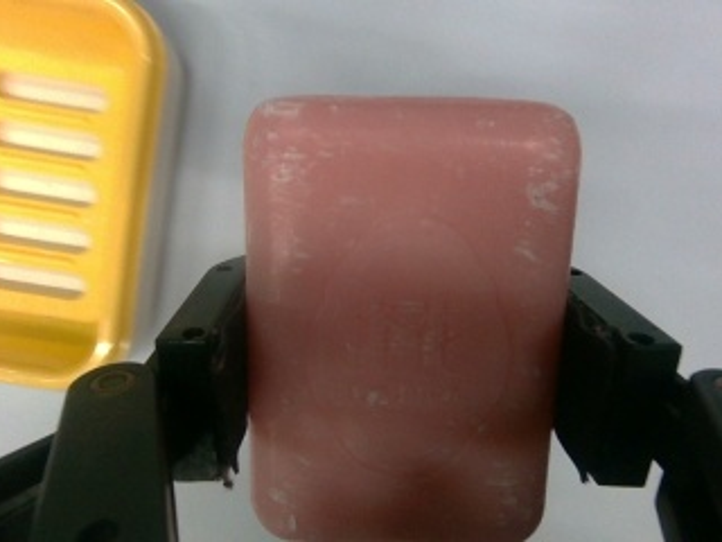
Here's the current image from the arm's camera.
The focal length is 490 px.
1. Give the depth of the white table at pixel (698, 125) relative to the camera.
Looks like 199 millimetres.
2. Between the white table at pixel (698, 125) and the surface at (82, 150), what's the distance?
I get 238 millimetres.
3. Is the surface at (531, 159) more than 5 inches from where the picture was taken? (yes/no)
no
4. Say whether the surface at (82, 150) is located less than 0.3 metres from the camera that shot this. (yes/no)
yes
